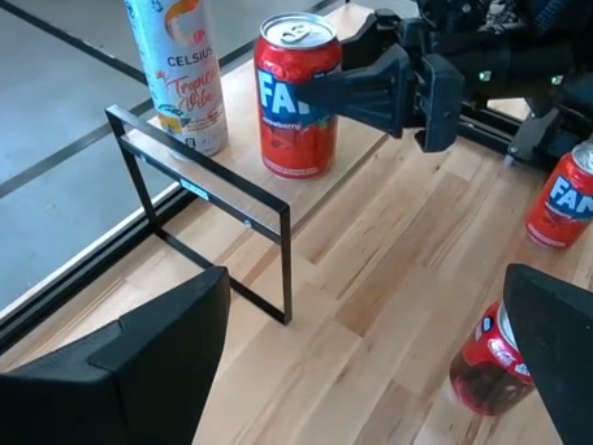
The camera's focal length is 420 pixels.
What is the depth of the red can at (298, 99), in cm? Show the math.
Physical span ≈ 12.6 cm
Edge pixels: (298, 12), (298, 178)
Span in pixels = 178 - 12 = 166 px
Depth = focal length × physical span / span in pixels = 420 × 12.6 / 166 = 31.9 cm
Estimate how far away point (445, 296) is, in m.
0.47
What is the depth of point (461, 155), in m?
0.64
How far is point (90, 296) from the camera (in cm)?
44.7
